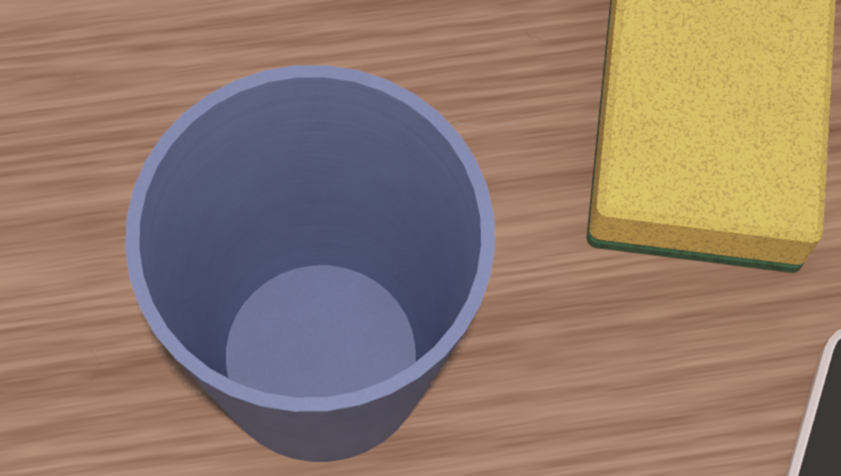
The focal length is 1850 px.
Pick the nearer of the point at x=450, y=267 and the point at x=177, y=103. point at x=450, y=267
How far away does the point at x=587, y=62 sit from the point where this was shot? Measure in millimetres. 526
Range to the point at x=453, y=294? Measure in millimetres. 435
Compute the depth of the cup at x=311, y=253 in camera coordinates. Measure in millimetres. 492
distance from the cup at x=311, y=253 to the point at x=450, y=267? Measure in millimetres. 64
